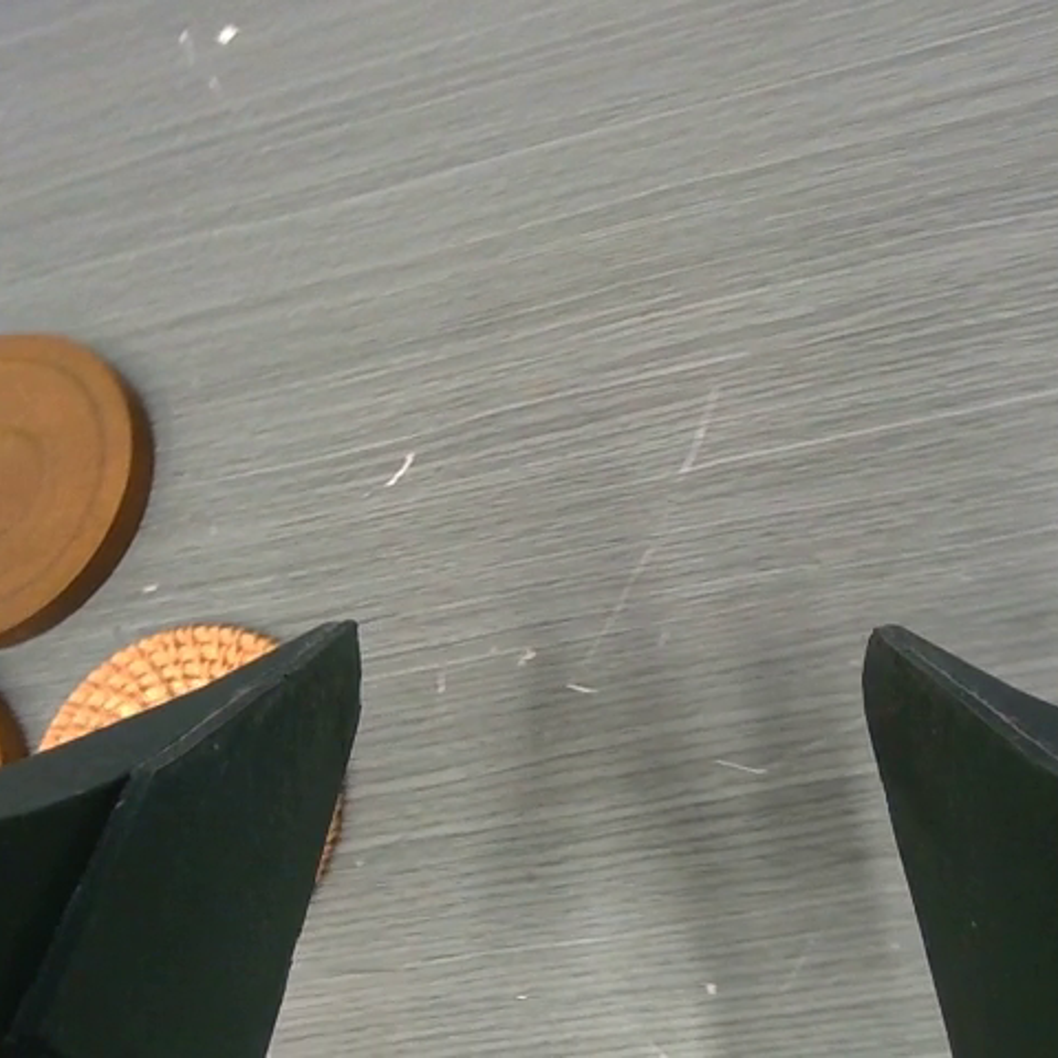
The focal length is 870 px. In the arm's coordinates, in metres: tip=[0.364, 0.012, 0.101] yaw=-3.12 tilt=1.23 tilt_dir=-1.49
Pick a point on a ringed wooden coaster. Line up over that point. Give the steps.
Ringed wooden coaster: pixel (38, 430)
Where the gripper would land: (672, 717)
Gap right in the picture ≈ -0.208 m
Gap up in the picture ≈ 0.099 m
Picture right, in the arm's axes = (cos(yaw), sin(yaw)) = (cos(-3.12), sin(-3.12)) = (-1.000, -0.022)
Picture up, in the arm's axes = (-sin(yaw), cos(yaw)) = (0.022, -1.000)
Move = gap right × picture right + gap up × picture up = -0.208 × (-1.000, -0.022) + 0.099 × (0.022, -1.000) = (0.210, -0.094) m
Goal = tip + move = (0.364, 0.012) + (0.210, -0.094) = (0.574, -0.082) m
Distance to move = √(0.210² + (-0.094)²) = 0.230 m
Lined up before the move (within 0.02 m)? 0.230 ≥ 0.02, so no
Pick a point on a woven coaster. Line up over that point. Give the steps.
Woven coaster: pixel (170, 662)
Where the gripper would land: (672, 717)
Gap right in the picture ≈ -0.149 m
Gap up in the picture ≈ 0.020 m
Picture right, in the arm's axes = (cos(yaw), sin(yaw)) = (cos(-3.12), sin(-3.12)) = (-1.000, -0.022)
Picture up, in the arm's axes = (-sin(yaw), cos(yaw)) = (0.022, -1.000)
Move = gap right × picture right + gap up × picture up = -0.149 × (-1.000, -0.022) + 0.020 × (0.022, -1.000) = (0.149, -0.017) m
Goal = tip + move = (0.364, 0.012) + (0.149, -0.017) = (0.513, -0.005) m
Distance to move = √(0.149² + (-0.017)²) = 0.150 m
Lined up before the move (within 0.02 m)? 0.150 ≥ 0.02, so no
